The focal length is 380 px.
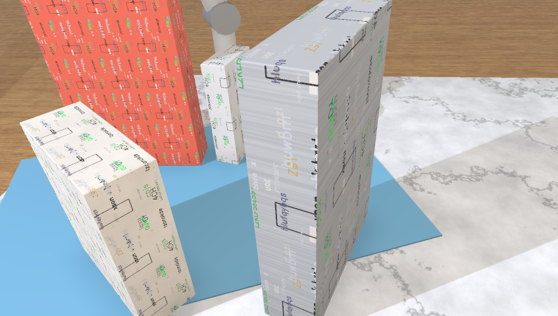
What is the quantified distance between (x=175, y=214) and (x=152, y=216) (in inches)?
7.97

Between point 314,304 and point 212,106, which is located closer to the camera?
point 314,304

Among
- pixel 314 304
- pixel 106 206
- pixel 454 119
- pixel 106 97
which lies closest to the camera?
pixel 106 206

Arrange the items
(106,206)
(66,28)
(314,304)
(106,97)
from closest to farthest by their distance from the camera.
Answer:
(106,206)
(314,304)
(66,28)
(106,97)

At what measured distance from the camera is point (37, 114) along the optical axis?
2.263 m

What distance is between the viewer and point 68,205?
39.8 centimetres

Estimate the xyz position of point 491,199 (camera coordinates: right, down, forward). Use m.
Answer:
(0.300, 0.059, 0.538)

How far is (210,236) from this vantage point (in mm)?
505

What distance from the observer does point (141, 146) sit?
61.9 cm

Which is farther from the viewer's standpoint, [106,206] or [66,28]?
[66,28]

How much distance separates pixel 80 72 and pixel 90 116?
0.659ft

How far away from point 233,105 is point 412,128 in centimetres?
33.7

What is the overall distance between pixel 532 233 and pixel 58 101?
2.611 metres

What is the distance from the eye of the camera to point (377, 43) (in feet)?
1.122

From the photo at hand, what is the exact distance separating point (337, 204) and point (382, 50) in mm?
156

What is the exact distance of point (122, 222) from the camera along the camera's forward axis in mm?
323

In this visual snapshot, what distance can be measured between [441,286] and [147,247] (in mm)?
319

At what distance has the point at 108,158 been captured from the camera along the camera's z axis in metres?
0.326

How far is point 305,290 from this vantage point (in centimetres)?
35.1

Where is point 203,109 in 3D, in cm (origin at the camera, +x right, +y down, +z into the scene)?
(-15.8, -10.1, 80.1)

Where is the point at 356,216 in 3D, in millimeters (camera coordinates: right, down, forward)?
(90, 69, 446)

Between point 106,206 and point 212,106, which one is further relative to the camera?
point 212,106
